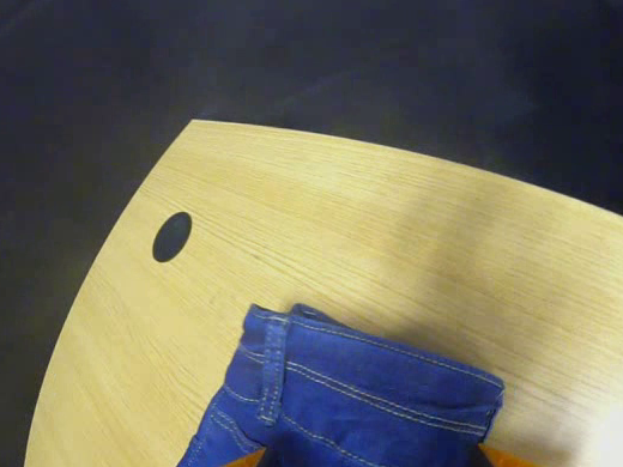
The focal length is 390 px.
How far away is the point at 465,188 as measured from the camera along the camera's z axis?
221 millimetres

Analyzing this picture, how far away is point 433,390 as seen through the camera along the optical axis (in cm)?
13.7

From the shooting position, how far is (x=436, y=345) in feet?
0.586

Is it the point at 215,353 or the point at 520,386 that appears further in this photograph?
the point at 215,353

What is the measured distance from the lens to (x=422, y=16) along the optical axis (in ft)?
1.286

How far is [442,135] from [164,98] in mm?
418

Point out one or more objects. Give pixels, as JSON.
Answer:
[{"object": "jeans", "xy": [343, 455]}]

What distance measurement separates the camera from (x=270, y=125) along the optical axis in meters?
0.533

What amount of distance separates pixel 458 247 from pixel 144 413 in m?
0.280

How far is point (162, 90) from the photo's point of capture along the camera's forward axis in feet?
1.368

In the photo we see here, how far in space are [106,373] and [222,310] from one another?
172mm

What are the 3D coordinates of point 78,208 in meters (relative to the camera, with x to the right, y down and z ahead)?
(-0.274, -0.045, 0.390)

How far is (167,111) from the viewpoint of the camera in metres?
0.441

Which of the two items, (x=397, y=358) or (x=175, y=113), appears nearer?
(x=397, y=358)

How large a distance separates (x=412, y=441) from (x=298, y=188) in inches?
8.65

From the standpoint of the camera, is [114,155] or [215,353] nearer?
[215,353]

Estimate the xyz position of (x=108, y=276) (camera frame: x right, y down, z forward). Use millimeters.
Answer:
(-236, 45, 397)

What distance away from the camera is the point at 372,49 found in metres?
0.457
